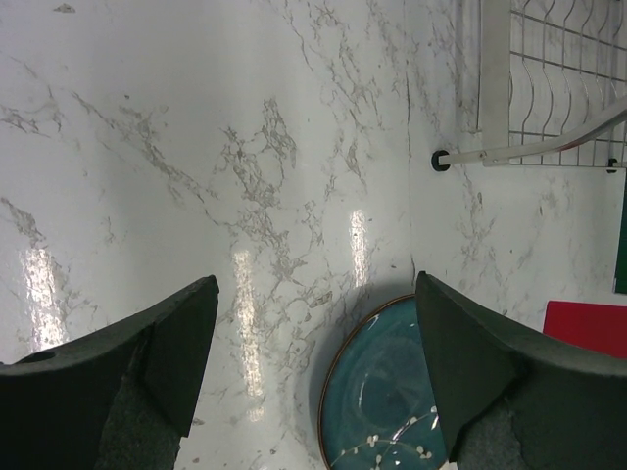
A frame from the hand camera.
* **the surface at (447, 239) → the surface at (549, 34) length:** 318 millimeters
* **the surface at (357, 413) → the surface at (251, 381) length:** 121 millimeters
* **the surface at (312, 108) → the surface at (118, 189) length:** 175 millimeters
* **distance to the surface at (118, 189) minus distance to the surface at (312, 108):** -69 millimeters
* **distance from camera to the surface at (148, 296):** 291 millimeters
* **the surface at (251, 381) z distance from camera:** 338 millimeters
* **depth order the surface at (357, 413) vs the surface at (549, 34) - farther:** the surface at (549, 34)
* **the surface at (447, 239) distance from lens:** 442 millimeters
